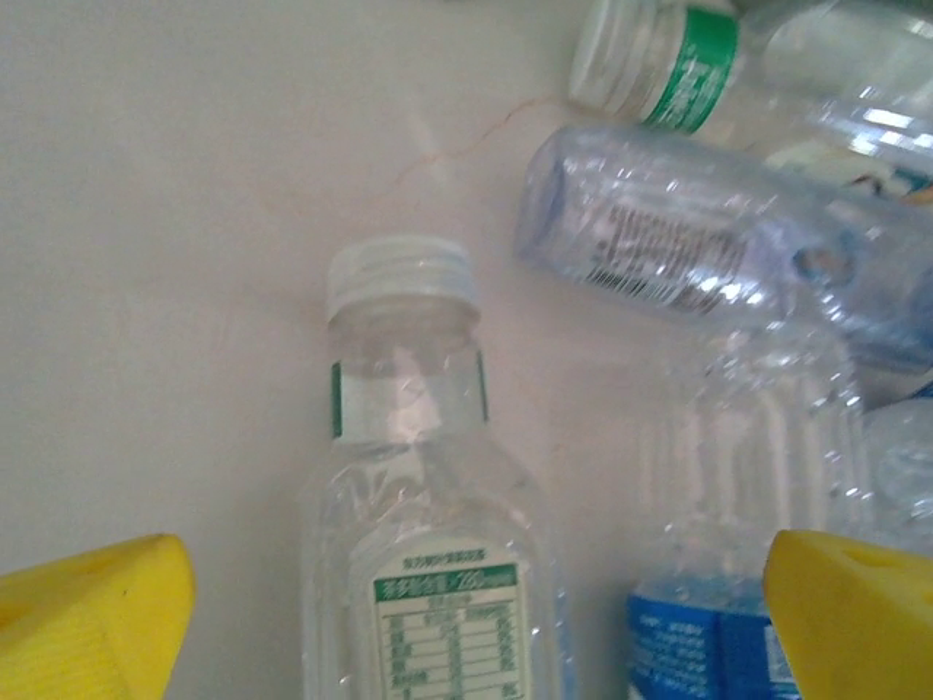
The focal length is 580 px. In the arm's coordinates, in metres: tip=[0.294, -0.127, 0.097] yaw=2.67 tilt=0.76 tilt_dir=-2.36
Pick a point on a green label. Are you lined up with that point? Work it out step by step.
Green label: at (704, 61)
Going straight down, the gripper lands at: (444, 551)
Gap right in the image ~ 0.092 m
Gap up in the image ~ 0.148 m
Image right, in the arm's axes = (cos(yaw), sin(yaw)) = (cos(2.67), sin(2.67)) = (-0.891, 0.454)
Image up, in the arm's axes = (-sin(yaw), cos(yaw)) = (-0.454, -0.891)
Move = gap right * image right + gap up * image up = 0.092 * (-0.891, 0.454) + 0.148 * (-0.454, -0.891) = (-0.149, -0.090) m
Goal = tip + move = (0.294, -0.127) + (-0.149, -0.090) = (0.145, -0.217) m
Length of the move = sqrt((-0.149)**2 + (-0.090)**2) = 0.174 m
Lined up (within 0.02 m)? 0.174 >= 0.02, so no
